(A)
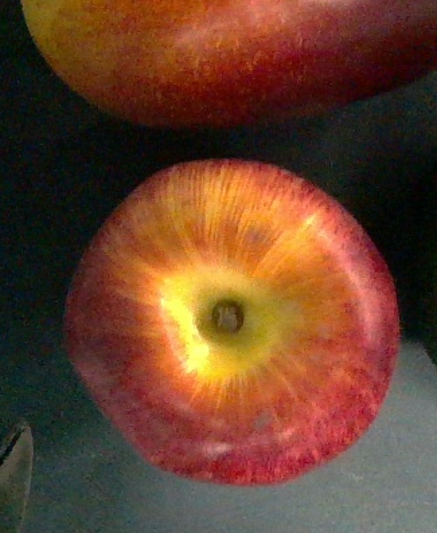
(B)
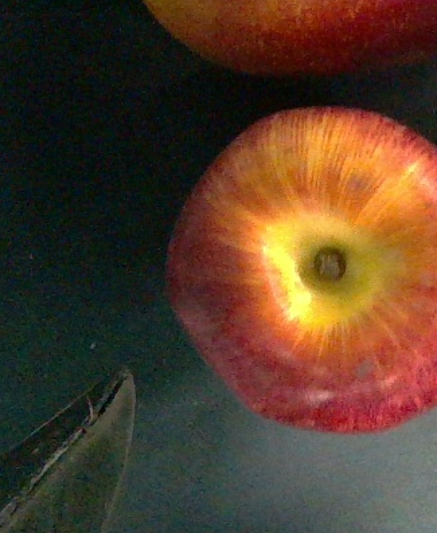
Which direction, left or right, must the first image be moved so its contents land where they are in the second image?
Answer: right
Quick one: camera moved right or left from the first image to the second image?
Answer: left
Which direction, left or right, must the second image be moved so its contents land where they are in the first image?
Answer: left
